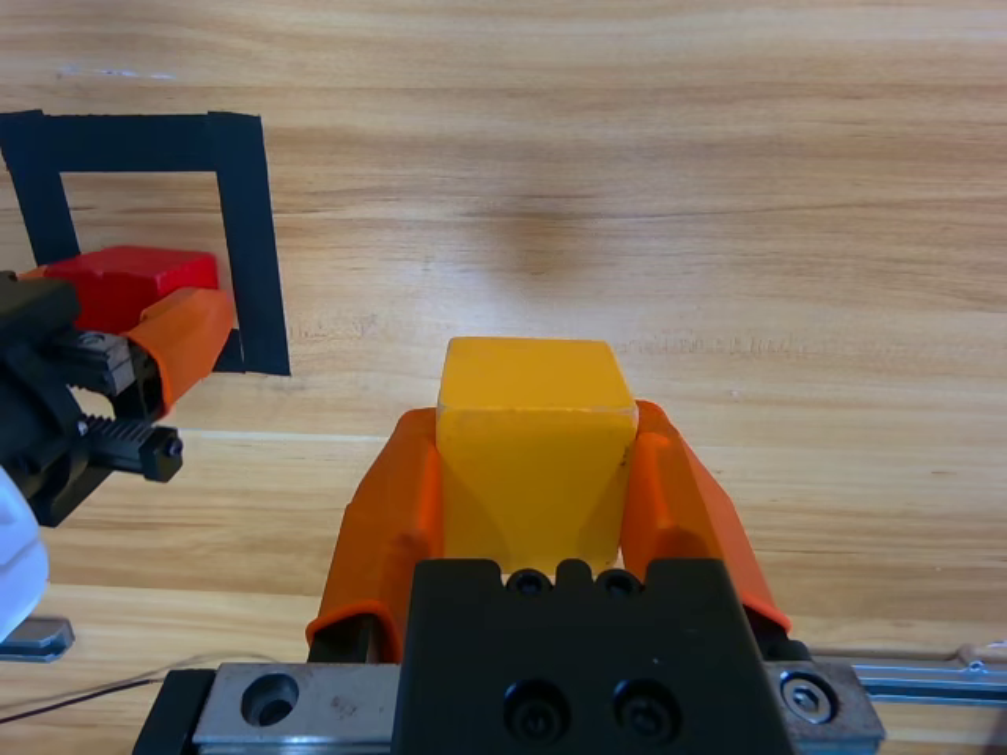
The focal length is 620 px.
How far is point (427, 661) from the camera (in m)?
0.069
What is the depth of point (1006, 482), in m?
0.267
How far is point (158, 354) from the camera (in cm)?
18.6
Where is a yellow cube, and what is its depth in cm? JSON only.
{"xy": [537, 416], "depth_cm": 12.2}
